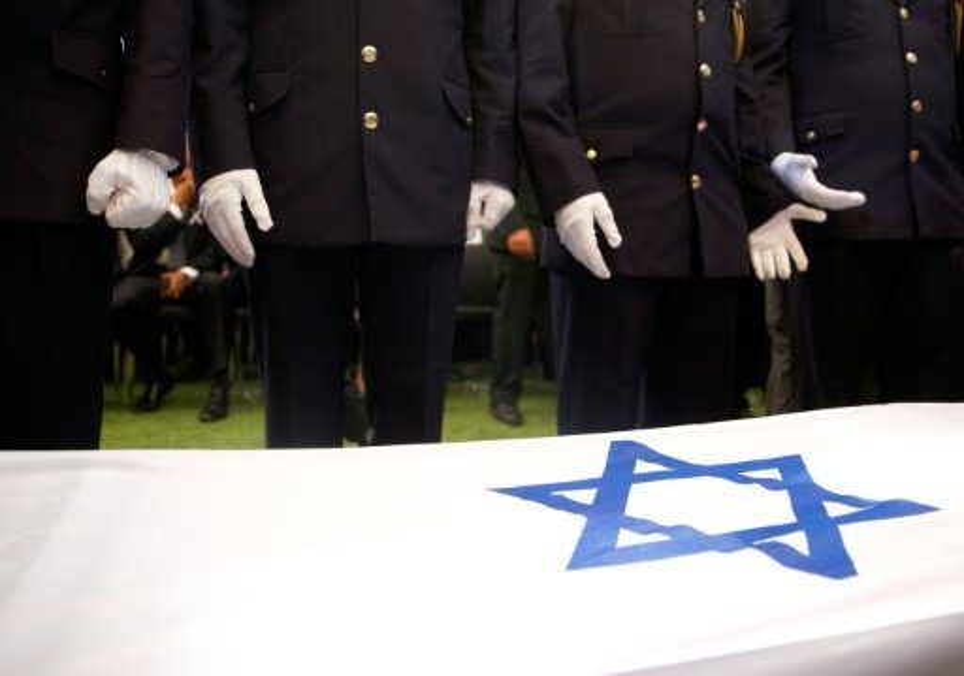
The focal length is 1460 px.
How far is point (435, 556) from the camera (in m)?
2.01
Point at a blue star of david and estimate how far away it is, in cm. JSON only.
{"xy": [695, 539], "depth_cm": 206.9}
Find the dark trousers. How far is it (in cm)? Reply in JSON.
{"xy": [326, 328], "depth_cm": 279.9}
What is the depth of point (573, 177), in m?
2.97
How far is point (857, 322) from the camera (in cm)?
340.1
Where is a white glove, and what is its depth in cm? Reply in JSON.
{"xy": [228, 211], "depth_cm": 269.3}
